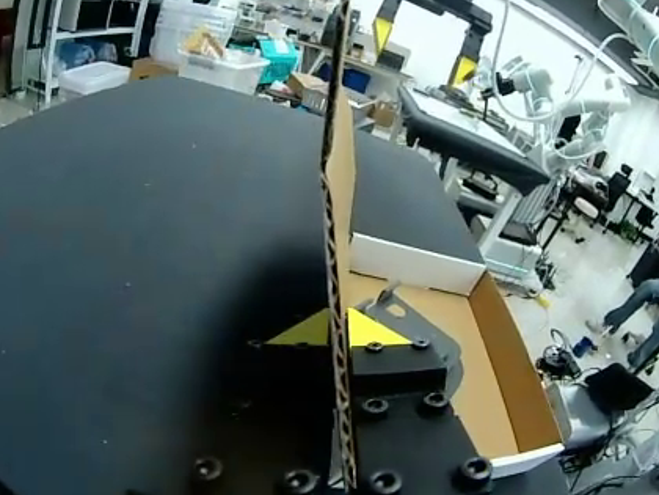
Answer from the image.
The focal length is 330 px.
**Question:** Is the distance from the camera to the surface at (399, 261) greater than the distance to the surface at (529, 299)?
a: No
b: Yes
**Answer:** a

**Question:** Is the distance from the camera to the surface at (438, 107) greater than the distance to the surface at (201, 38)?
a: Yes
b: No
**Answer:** a

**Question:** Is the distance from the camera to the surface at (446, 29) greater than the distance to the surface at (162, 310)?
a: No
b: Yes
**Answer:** b

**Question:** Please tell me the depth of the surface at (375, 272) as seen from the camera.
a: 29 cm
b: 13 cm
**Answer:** a

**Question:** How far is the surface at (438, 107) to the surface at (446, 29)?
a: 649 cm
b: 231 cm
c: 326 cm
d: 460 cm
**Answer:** c

